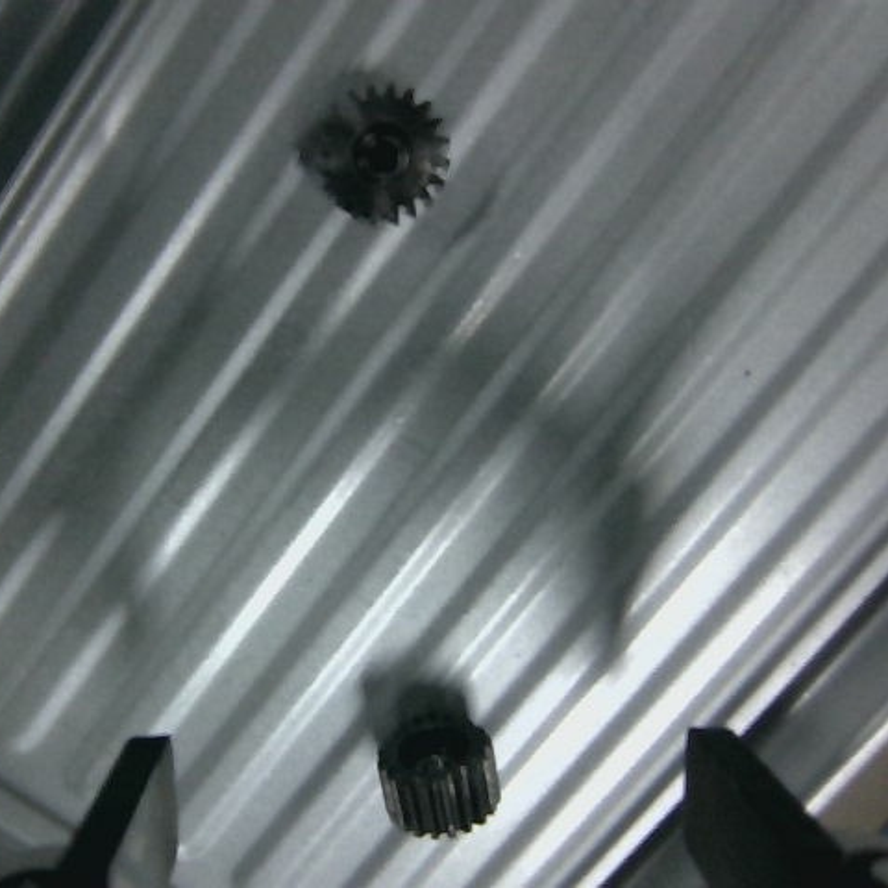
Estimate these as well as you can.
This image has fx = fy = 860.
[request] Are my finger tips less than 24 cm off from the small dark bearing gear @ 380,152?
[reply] Yes
